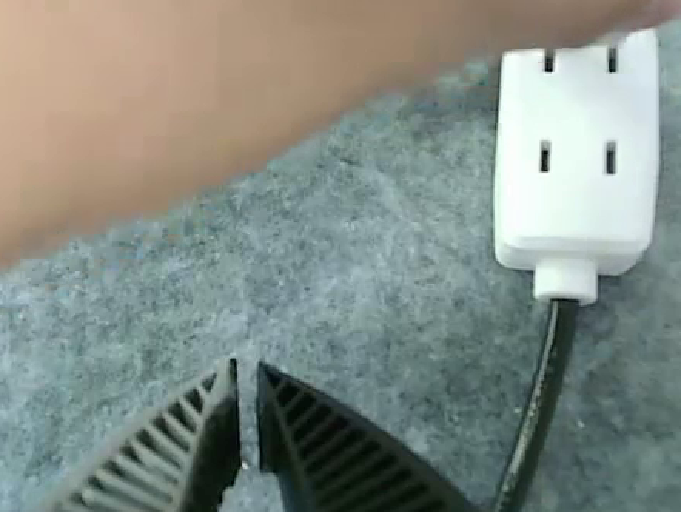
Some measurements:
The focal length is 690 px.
### Depth estimate for the point at (595,227), please. [centimetres]
That's 13.4 centimetres.

### Find the depth of the point at (376,196). [centimetres]
Somewhere near 16.1 centimetres.

### From the camera, how far is the point at (600,324), in centimetres?
Around 14.7 centimetres.

### I want to know how far the point at (244,472) is from the camera. [centimetres]
14.8 centimetres from the camera.

### What distance is the point at (495,76) from the camera at, in centimetres?
16.5 centimetres from the camera.

